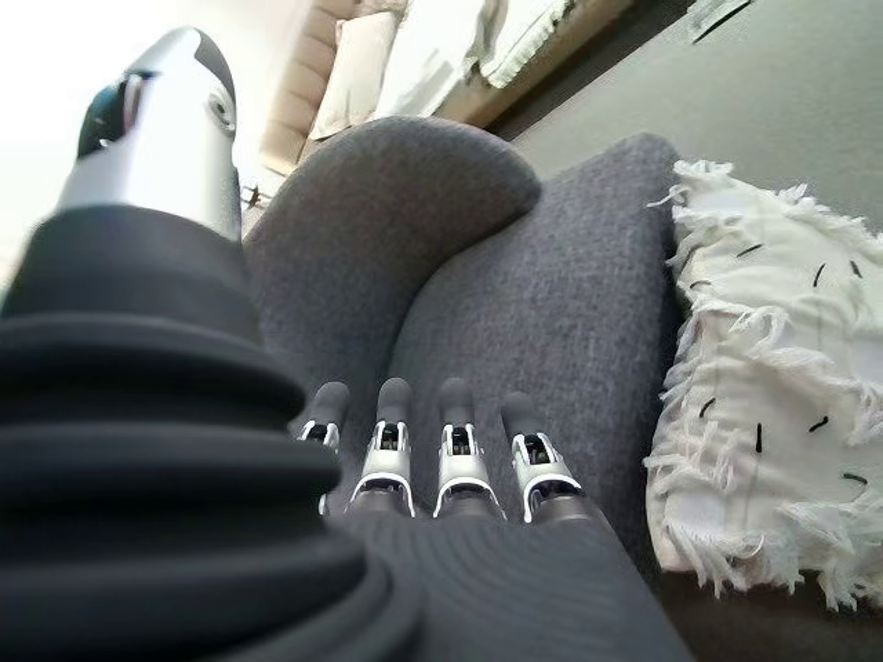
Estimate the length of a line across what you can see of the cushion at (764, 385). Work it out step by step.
Physical span ≈ 38.3 cm
Endpoints: (764, 191), (764, 584)
Apparent span = 584 - 191 = 393 px
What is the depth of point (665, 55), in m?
1.160
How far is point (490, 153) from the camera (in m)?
0.687
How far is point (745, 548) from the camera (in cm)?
36.0
